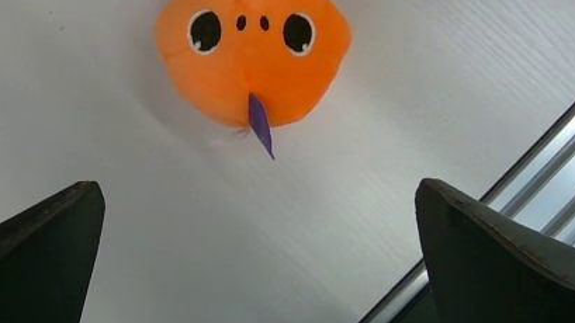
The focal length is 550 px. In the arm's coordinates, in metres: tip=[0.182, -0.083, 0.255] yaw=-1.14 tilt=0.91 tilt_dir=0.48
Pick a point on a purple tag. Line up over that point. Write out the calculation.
Purple tag: pixel (260, 124)
Where the gripper would land: (281, 163)
Gap right in the image ≈ -0.009 m
Gap up in the image ≈ 0.025 m
Image right, in the arm's axes = (cos(yaw), sin(yaw)) = (cos(-1.14), sin(-1.14)) = (0.418, -0.909)
Image up, in the arm's axes = (-sin(yaw), cos(yaw)) = (0.909, 0.418)
Move = gap right × image right + gap up × image up = -0.009 × (0.418, -0.909) + 0.025 × (0.909, 0.418) = (0.019, 0.019) m
Target = tip + move = (0.182, -0.083) + (0.019, 0.019) = (0.201, -0.064) m
Length of the move = √(0.019² + 0.019²) = 0.027 m
Lined up before the move (within 0.02 m)? 0.027 ≥ 0.02, so no
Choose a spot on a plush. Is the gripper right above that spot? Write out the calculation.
Plush: pixel (253, 38)
Where the gripper would land: (281, 163)
Gap right in the image ≈ -0.013 m
Gap up in the image ≈ 0.071 m
Image right, in the arm's axes = (cos(yaw), sin(yaw)) = (cos(-1.14), sin(-1.14)) = (0.418, -0.909)
Image up, in the arm's axes = (-sin(yaw), cos(yaw)) = (0.909, 0.418)
Move = gap right × image right + gap up × image up = -0.013 × (0.418, -0.909) + 0.071 × (0.909, 0.418) = (0.059, 0.041) m
Target = tip + move = (0.182, -0.083) + (0.059, 0.041) = (0.241, -0.042) m
Length of the move = √(0.059² + 0.041²) = 0.072 m
Lined up (within 0.02 m)? 0.072 ≥ 0.02, so no
